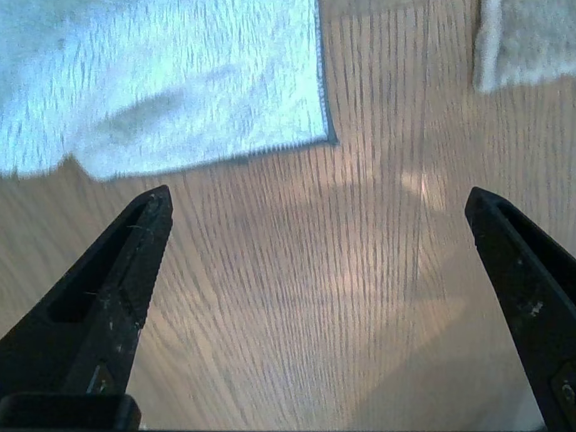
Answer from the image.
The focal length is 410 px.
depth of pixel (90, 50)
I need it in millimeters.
208 millimeters.
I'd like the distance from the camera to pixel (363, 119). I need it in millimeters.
252 millimeters.
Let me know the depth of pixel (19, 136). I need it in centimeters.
23.0 centimeters.
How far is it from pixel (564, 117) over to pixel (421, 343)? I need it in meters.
0.231 meters.
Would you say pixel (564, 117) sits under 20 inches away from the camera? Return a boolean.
True
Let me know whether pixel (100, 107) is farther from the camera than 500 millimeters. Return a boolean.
False
